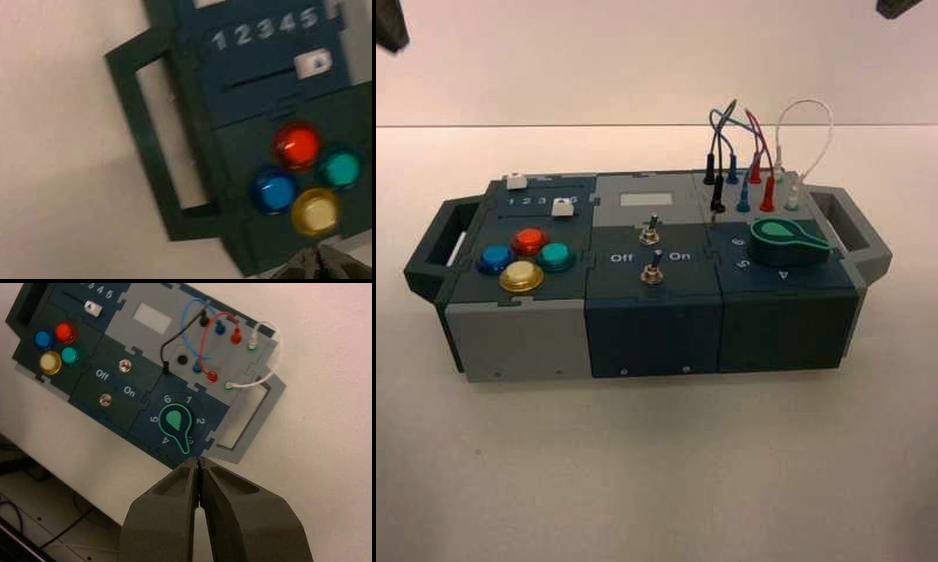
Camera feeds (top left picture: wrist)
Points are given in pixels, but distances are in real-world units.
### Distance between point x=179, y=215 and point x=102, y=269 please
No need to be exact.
11 cm

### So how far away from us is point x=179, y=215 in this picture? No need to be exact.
30 cm

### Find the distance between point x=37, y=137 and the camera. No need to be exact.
36 cm

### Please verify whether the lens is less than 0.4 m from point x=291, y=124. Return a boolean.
true

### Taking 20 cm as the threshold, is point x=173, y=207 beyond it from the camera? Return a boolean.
true

